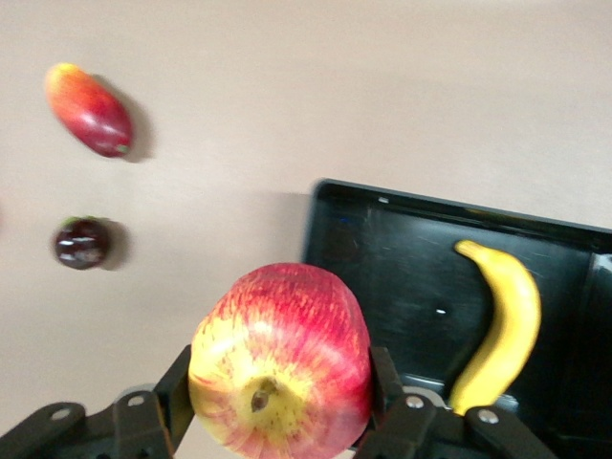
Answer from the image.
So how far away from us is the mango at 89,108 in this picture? 0.395 m.
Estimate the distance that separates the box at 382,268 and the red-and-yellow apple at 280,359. 0.318 m.
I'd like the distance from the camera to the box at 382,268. 0.425 m.
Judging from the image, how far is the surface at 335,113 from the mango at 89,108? 0.268 m.
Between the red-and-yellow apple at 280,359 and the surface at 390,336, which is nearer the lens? The red-and-yellow apple at 280,359.
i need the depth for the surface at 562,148 0.400 m.
